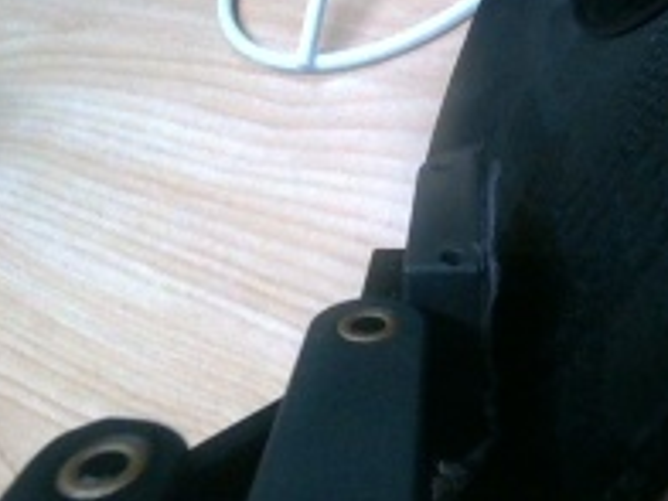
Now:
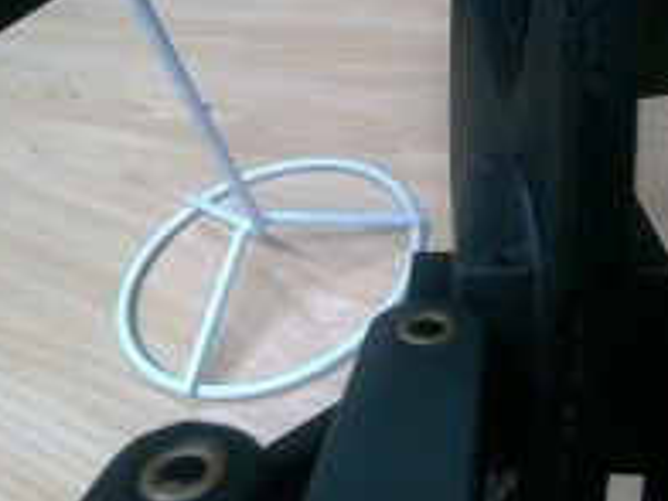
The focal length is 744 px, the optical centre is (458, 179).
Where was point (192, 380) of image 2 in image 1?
[307, 57]
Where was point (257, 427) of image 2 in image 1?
[388, 87]
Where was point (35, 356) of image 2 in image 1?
[142, 68]
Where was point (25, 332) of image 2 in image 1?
[129, 50]
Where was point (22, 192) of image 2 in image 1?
out of view
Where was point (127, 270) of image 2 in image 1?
out of view
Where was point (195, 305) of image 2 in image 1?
out of view
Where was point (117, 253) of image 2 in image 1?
out of view
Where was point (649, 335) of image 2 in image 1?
on the gripper
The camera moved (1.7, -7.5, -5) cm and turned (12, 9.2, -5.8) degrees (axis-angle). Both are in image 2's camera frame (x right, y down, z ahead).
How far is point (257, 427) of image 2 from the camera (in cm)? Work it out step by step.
Match in image 1: (388, 87)
Lens distortion: small
With the camera's turn undone = (388, 87) rotated by (-12, -9.2, 5.8) degrees = (267, 230)
Shift in y = 230 - 427 = -197 px
Pixels from centre = 230 - 179 = 51 px
Depth = (focal length * move down - pixels from centre * move ahead) / shift = (744 * (-7.5) - 51 * (-5)) / (-197) = (-5580 - (-255)) / (-197) = -5325 / (-197) = 27.0 cm
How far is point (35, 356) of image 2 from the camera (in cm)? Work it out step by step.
Match in image 1: (142, 68)
Lens distortion: small
With the camera's turn undone = (142, 68) rotated by (-12, -9.2, 5.8) degrees = (1, 182)
Shift in y = 182 - 356 = -174 px
Pixels from centre = 182 - 179 = 3 px
Depth = (focal length * move down - pixels from centre * move ahead) / shift = (744 * (-7.5) - 3 * (-5)) / (-174) = (-5580 - (-15)) / (-174) = -5565 / (-174) = 32.0 cm
